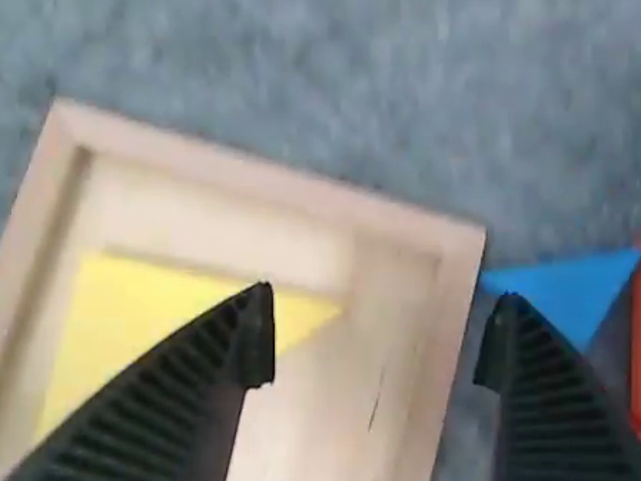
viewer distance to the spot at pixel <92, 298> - 18.6 centimetres
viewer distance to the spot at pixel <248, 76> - 19.8 centimetres
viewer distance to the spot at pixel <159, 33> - 19.9 centimetres
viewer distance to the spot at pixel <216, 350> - 11.0 centimetres
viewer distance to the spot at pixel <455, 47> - 19.9 centimetres
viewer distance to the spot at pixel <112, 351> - 18.4 centimetres
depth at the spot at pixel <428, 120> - 19.6 centimetres
